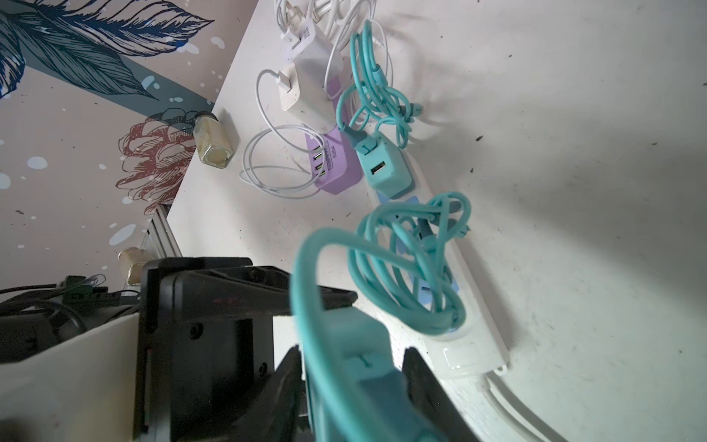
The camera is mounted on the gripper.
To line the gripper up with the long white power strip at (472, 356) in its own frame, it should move 8.6 cm to the right and 7.5 cm down.
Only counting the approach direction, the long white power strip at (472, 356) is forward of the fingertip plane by 5.7 cm.
